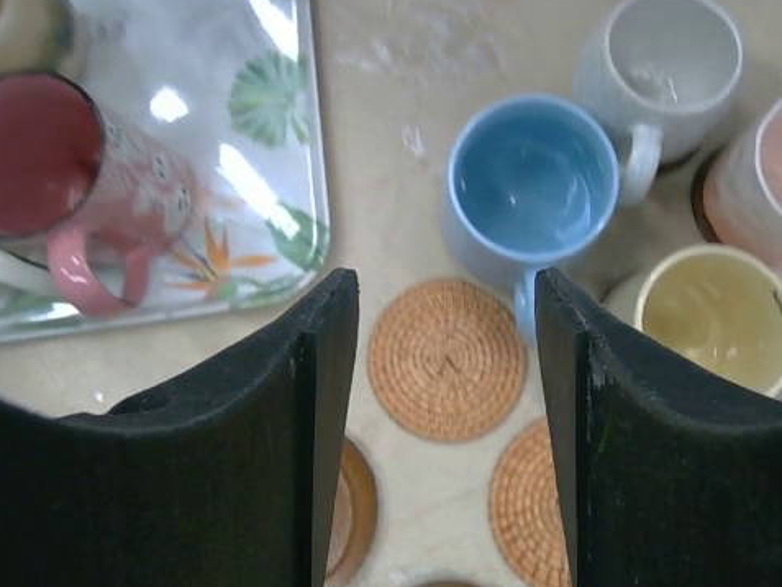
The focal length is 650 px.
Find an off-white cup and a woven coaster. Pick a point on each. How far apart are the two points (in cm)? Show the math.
Off-white cup: pixel (661, 68), depth ≈ 40.8 cm
Woven coaster: pixel (446, 350), depth ≈ 40.5 cm
Offset across the image ≈ 22.4 cm
Depth offset = 40.8 - 40.5 = 0.3 cm
Distance = √(offset across the image² + depth offset²) = √(22.4² + 0.3²) = 22.4 cm
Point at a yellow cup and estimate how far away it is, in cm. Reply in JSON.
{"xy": [712, 302], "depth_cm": 38.1}
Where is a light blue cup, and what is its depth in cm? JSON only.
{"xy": [533, 169], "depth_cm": 42.4}
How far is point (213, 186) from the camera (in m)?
0.430
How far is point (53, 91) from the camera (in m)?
0.329
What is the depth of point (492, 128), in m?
0.369
